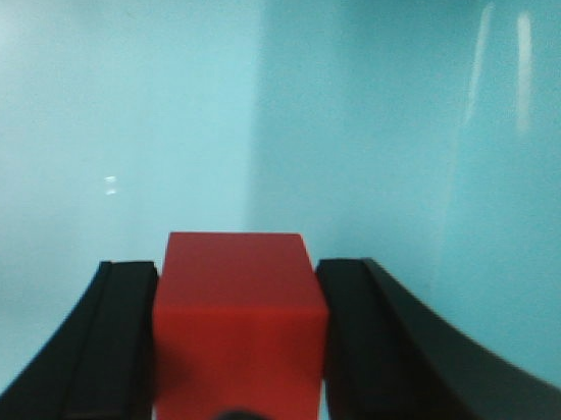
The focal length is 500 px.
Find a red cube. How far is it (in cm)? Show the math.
Position in the image: (240, 310)
Edges: (153, 326), (325, 326)
Apparent size = 325 - 153 = 172 px
Physical size ≈ 3.2 cm
Depth = focal length · physical size / apparent size = 500 · 3.2 / 172 = 9.3 cm
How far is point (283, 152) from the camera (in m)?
0.224
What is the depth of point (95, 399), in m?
0.073
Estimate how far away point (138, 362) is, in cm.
8.3
